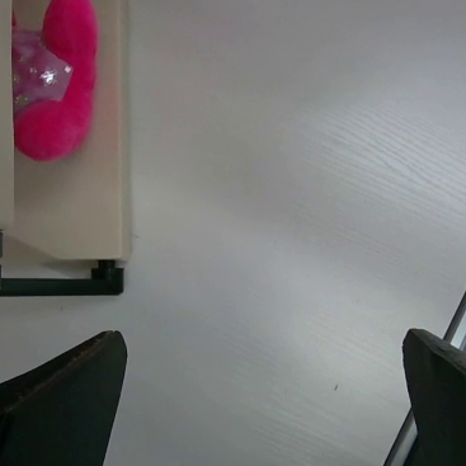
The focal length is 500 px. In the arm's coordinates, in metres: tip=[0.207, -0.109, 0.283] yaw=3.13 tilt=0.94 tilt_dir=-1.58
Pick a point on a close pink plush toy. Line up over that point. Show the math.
Close pink plush toy: pixel (53, 57)
Where the gripper would land: (269, 324)
Gap right in the picture ≈ -0.145 m
Gap up in the picture ≈ 0.182 m
Picture right, in the arm's axes = (cos(yaw), sin(yaw)) = (cos(3.13), sin(3.13)) = (-1.000, 0.012)
Picture up, in the arm's axes = (-sin(yaw), cos(yaw)) = (-0.012, -1.000)
Move = gap right · picture right + gap up · picture up = -0.145 · (-1.000, 0.012) + 0.182 · (-0.012, -1.000) = (0.143, -0.184) m
Target = tip + move = (0.207, -0.109) + (0.143, -0.184) = (0.350, -0.293) m
Distance to move = √(0.143² + (-0.184)²) = 0.233 m
Lined up before moving (within 0.02 m)? 0.233 ≥ 0.02, so no
